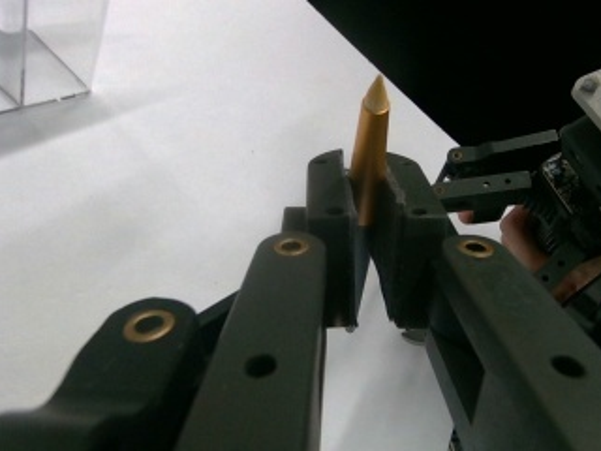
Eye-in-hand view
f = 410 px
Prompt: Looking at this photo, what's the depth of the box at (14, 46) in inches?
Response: 7.7 in

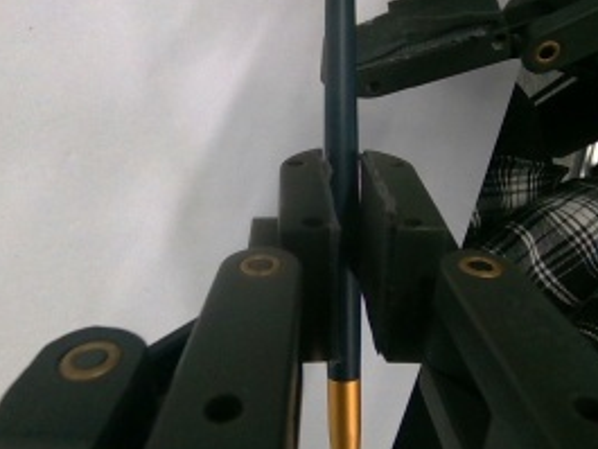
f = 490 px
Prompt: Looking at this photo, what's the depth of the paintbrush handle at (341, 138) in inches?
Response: 4.2 in

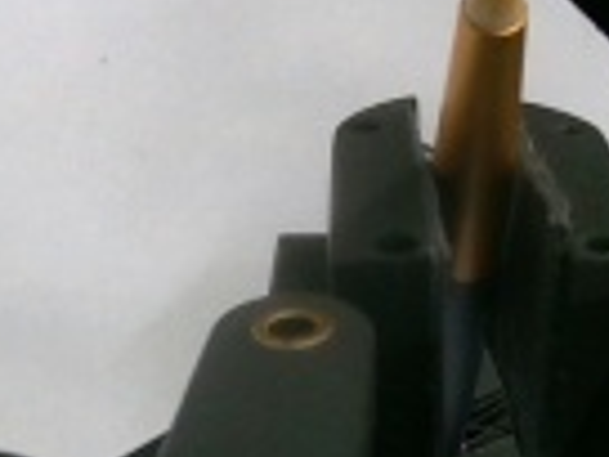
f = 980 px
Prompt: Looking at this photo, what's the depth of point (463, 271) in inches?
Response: 4.2 in

